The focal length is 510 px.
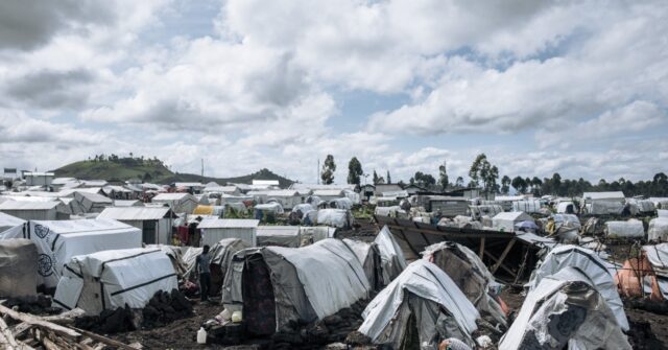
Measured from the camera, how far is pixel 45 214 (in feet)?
116

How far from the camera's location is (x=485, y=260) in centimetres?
2461

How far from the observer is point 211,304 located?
62.1 feet

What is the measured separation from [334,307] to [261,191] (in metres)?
63.6

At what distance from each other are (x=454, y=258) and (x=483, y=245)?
7031 mm

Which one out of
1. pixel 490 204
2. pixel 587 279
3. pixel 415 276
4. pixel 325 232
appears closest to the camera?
pixel 415 276

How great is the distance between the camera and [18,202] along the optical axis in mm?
36094

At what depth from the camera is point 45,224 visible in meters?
20.5

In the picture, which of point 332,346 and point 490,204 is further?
point 490,204

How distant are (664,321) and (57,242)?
72.0ft

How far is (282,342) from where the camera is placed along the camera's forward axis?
13125 mm

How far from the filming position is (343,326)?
571 inches

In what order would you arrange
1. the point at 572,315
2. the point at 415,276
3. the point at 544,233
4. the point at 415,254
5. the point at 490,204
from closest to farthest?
the point at 572,315
the point at 415,276
the point at 415,254
the point at 544,233
the point at 490,204

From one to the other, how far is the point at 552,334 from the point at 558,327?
0.23m

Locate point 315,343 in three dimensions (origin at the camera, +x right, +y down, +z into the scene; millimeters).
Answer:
(-474, 4361, 13297)

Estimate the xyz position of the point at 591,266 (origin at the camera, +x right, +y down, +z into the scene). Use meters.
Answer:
(8.44, 3.01, 16.81)

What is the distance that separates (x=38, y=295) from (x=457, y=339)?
14.2 meters

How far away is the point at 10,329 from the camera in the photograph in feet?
42.5

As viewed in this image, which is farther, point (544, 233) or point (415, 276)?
point (544, 233)

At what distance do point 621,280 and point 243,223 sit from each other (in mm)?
19578

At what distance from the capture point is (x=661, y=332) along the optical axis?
1562 cm

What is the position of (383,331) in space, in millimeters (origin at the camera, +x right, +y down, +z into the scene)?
(1199, 3786, 12391)

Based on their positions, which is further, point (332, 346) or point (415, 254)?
point (415, 254)
